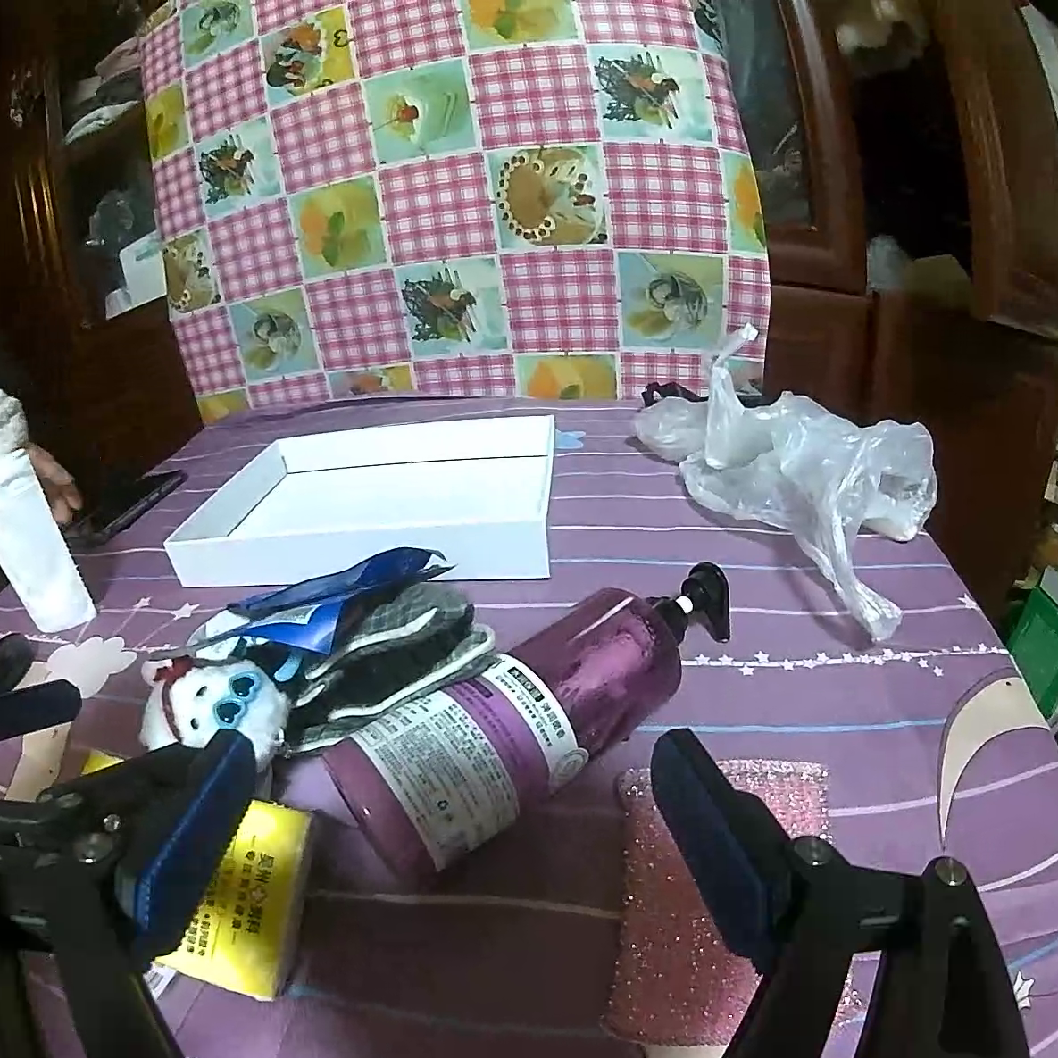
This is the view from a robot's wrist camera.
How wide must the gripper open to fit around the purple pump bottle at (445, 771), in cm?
Somewhere near 4.8 centimetres.

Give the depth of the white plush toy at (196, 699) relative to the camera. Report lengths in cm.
Around 19.5 centimetres.

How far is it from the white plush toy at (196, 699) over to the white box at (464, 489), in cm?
My estimate is 28.8 centimetres.

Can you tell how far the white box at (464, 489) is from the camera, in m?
Around 0.431 metres.

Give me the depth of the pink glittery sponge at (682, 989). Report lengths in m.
The pink glittery sponge at (682, 989) sits about 0.117 metres away.

